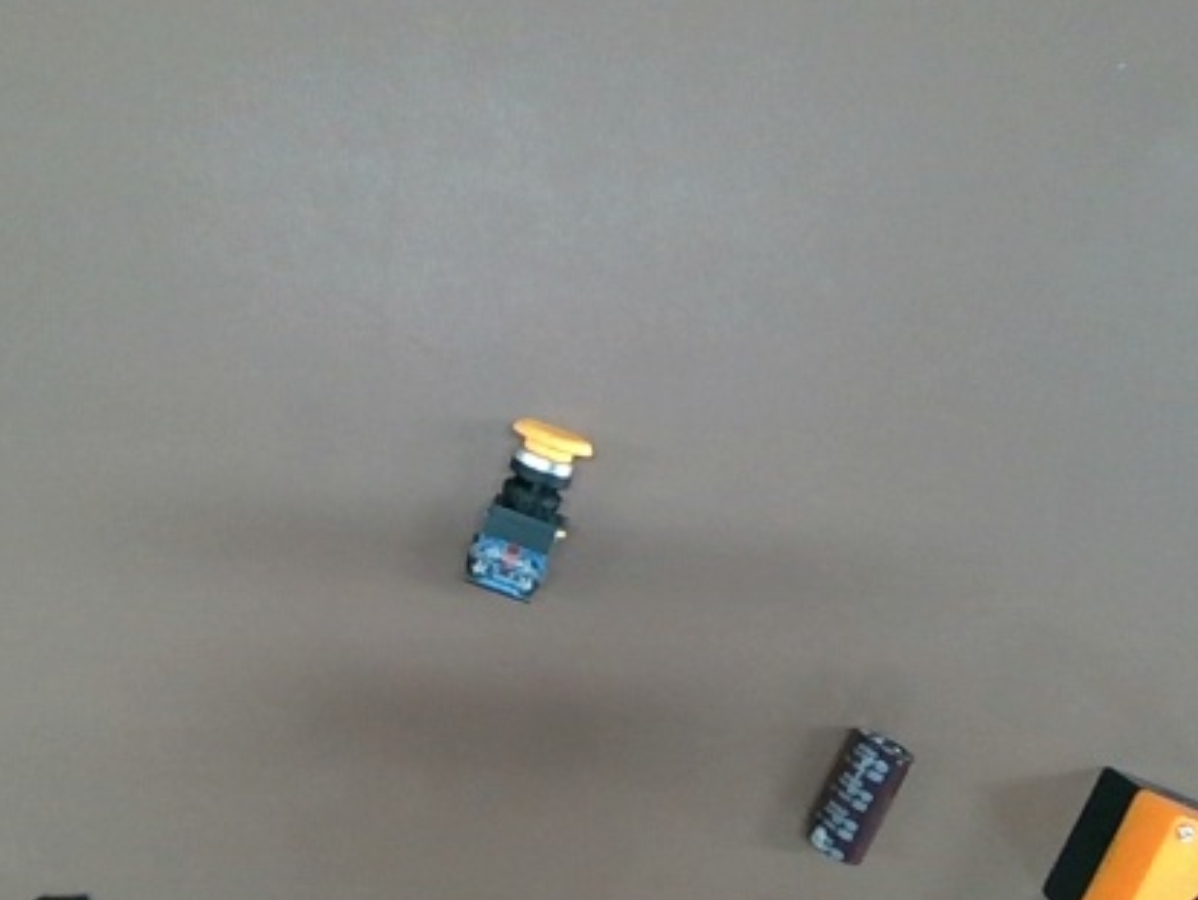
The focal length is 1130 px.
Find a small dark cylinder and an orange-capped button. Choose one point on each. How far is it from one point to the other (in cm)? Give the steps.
Small dark cylinder: at (860, 794), depth ≈ 54.5 cm
Orange-capped button: at (526, 521), depth ≈ 52.0 cm
Difference in the image plane ≈ 21.0 cm
Depth difference = 54.5 - 52.0 = 2.5 cm
Total distance = sqrt(difference in the image plane^2 + depth difference^2) = sqrt(21.0^2 + 2.5^2) = 21.1 cm
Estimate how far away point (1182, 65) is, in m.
0.515
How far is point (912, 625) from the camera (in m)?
0.558
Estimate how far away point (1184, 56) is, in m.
0.514
